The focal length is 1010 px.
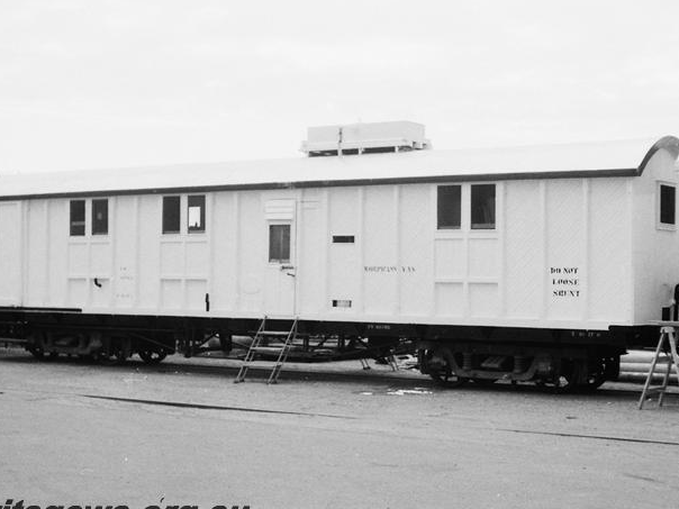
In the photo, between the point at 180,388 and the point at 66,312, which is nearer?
the point at 180,388

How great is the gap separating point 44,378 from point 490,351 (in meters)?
7.78

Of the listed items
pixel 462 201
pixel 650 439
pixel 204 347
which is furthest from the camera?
pixel 204 347

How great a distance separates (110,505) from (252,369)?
453 inches

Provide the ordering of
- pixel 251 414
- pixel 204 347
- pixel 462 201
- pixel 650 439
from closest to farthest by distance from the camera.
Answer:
pixel 650 439 < pixel 251 414 < pixel 462 201 < pixel 204 347

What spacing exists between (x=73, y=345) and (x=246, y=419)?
29.9ft

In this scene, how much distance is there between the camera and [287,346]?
17190mm

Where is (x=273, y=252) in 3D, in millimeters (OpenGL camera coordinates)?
(-1160, 40, -17753)

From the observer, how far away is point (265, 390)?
52.4 feet

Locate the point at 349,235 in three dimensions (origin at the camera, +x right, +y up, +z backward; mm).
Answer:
(161, 322, -16986)

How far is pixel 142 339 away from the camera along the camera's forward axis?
19873 mm

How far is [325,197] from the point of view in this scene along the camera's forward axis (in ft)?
56.5

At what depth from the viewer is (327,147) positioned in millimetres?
18126

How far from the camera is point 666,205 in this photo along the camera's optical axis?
51.5 ft

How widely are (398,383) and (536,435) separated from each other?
221 inches

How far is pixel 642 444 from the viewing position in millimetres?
10931

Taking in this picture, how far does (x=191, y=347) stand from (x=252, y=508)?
37.0 feet

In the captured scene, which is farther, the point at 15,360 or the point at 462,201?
the point at 15,360

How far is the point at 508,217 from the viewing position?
613 inches

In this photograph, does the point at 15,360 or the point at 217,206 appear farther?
the point at 15,360

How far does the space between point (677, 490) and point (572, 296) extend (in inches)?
260

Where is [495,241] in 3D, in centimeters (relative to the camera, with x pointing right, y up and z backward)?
(241, 21, -1562)

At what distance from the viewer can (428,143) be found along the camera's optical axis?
18.2 metres
